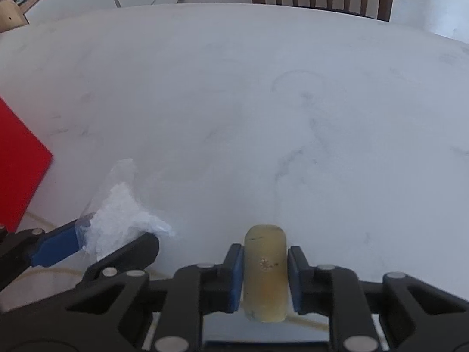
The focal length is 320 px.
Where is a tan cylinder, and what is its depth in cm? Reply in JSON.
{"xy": [265, 281], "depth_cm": 13.5}
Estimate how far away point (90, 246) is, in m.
0.166
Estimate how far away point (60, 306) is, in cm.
6.3
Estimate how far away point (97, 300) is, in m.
0.075
